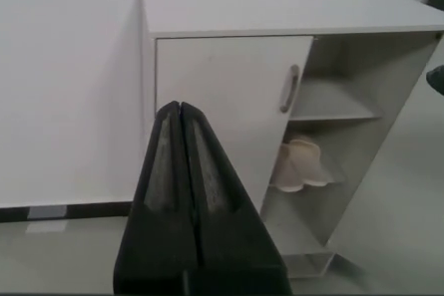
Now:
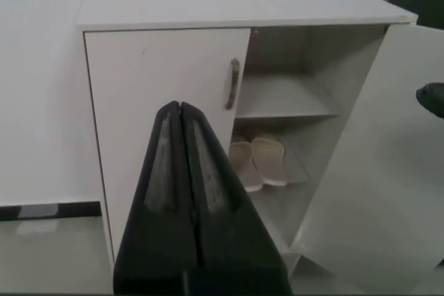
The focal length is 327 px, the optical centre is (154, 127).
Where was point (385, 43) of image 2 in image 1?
[439, 50]
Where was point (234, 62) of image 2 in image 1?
[294, 68]
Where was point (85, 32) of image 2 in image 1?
[157, 39]
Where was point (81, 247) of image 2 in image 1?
[115, 246]
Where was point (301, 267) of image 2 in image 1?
[332, 266]
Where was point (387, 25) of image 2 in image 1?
[441, 32]
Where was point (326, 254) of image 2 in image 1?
[363, 253]
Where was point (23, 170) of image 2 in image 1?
[60, 171]
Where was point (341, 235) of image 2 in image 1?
[380, 235]
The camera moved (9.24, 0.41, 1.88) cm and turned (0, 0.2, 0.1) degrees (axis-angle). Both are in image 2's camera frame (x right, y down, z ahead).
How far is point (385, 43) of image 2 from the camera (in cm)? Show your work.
Same point in image 1: (439, 50)
Lens distortion: small
Corrected for the turn = (439, 50) rotated by (0, -0.2, -0.1) degrees = (437, 50)
Disparity in x = 437 − 385 = 52 px
Pixels from centre = 437 − 154 = 283 px
Depth = (focal length × move right − pixels from centre × move ahead) / disparity = (327 × 9.24 − 283 × 1.88) / 52 = (3021.48 − 532.04) / 52 = 2489.44 / 52 = 47.9 cm
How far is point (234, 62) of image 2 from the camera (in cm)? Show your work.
Same point in image 1: (294, 68)
Lens distortion: small
Corrected for the turn = (294, 68) rotated by (0, -0.2, -0.1) degrees = (293, 68)
Disparity in x = 293 − 234 = 59 px
Pixels from centre = 293 − 154 = 139 px
Depth = (focal length × move right − pixels from centre × move ahead) / disparity = (327 × 9.24 − 139 × 1.88) / 59 = (3021.48 − 261.32) / 59 = 2760.16 / 59 = 46.8 cm
